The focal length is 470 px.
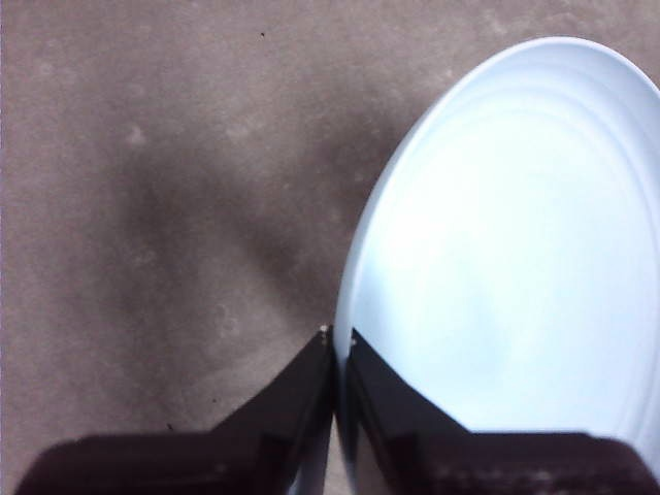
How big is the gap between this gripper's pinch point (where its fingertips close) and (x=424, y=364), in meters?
0.041

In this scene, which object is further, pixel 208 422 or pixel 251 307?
pixel 251 307

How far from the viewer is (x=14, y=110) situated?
0.327m

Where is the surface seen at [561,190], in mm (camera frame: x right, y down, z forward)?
(87, -23, 184)

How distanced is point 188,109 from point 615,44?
15.72 inches

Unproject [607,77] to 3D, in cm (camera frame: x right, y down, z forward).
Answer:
(9.9, -6.3, 17.3)

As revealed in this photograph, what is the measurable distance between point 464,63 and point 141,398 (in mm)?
363

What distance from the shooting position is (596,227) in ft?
0.641

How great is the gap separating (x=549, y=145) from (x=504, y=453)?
15.1cm

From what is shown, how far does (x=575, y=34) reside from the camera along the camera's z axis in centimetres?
44.3

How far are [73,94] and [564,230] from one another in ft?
1.097

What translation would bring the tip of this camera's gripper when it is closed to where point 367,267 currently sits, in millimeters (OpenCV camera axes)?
(9, -21, 9)

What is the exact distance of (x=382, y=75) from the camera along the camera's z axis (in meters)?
0.390

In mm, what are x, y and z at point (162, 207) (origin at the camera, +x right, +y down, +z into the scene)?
(-121, -28, 325)

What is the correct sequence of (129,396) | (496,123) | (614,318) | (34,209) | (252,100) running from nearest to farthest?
(496,123)
(614,318)
(129,396)
(34,209)
(252,100)

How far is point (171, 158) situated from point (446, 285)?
0.247 m

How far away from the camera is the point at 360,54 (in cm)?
39.3

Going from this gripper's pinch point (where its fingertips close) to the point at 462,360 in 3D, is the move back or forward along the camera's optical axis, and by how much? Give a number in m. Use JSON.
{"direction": "forward", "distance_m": 0.034}

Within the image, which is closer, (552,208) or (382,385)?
(382,385)

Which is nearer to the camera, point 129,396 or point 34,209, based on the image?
point 129,396

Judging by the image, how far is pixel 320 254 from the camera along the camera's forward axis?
33.3 centimetres

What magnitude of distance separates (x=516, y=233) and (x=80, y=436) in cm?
26.6

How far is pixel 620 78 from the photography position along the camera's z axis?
0.175 metres

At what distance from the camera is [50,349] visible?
0.286 m

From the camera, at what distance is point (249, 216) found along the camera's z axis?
33.3 centimetres

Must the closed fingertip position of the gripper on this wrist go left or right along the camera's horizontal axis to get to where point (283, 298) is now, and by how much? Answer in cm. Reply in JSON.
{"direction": "left", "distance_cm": 3.7}

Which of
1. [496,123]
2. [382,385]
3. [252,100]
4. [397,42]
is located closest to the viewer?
[382,385]
